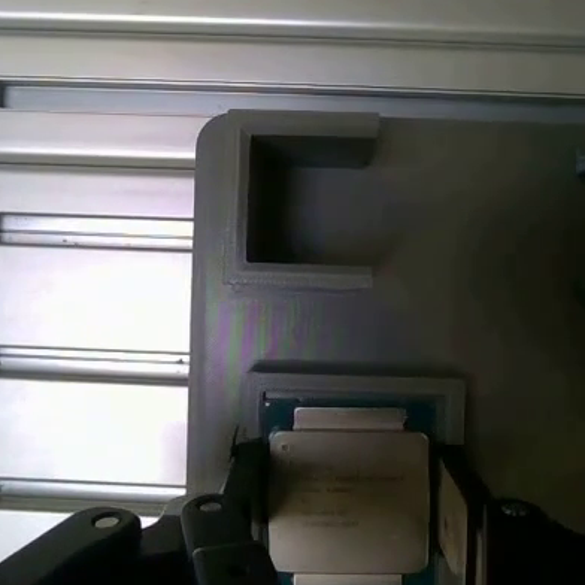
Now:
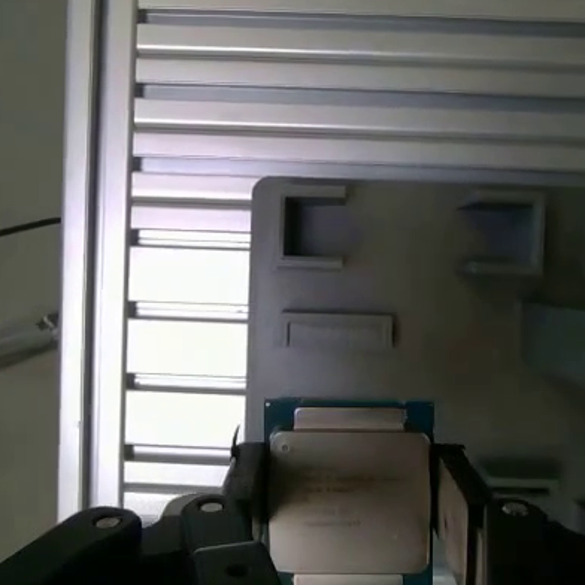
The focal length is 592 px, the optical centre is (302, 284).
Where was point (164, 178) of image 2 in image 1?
[38, 118]
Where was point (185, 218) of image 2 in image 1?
[77, 193]
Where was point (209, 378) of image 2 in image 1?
[121, 487]
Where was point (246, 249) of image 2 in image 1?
[188, 246]
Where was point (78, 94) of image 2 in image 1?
out of view
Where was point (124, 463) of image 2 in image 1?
out of view
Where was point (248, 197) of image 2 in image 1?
[190, 154]
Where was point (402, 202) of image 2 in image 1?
[478, 159]
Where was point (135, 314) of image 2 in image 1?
out of view
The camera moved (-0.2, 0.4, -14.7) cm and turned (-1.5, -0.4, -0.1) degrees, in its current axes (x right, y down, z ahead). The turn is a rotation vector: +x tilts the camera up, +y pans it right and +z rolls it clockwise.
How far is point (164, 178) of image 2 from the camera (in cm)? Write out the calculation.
Match in image 1: (38, 118)
Lens distortion: small
With the camera's turn undone = (38, 118) rotated by (1.5, 0.4, 0.1) degrees = (41, 101)
Shift in x = 41 - 164 = -123 px
Pixels from centre = 41 - 302 = -261 px
Depth = (focal length * move right - pixels from centre * move ahead) / shift = (592 * (-0.2) - (-261) * (-14.7)) / (-123) = (-118.4 - 3836.7) / (-123) = -3955.1 / (-123) = 32.2 cm
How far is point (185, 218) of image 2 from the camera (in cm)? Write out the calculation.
Match in image 1: (77, 193)
Lens distortion: small
With the camera's turn undone = (77, 193) rotated by (1.5, 0.4, 0.1) degrees = (81, 177)
Shift in x = 81 - 185 = -104 px
Pixels from centre = 81 - 302 = -221 px
Depth = (focal length * move right - pixels from centre * move ahead) / shift = (592 * (-0.2) - (-221) * (-14.7)) / (-104) = (-118.4 - 3248.7) / (-104) = -3367.1 / (-104) = 32.4 cm
